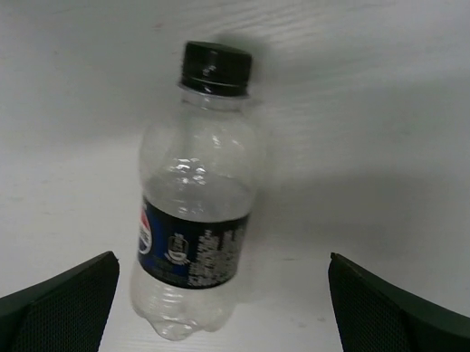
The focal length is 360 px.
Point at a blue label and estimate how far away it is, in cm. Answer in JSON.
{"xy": [186, 253], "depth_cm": 16.8}
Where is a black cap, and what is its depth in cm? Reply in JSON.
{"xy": [215, 68], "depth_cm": 14.2}
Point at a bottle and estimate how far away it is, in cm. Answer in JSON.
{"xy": [202, 156], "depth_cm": 15.7}
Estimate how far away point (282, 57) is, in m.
0.166
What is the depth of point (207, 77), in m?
0.143
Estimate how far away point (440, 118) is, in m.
0.162
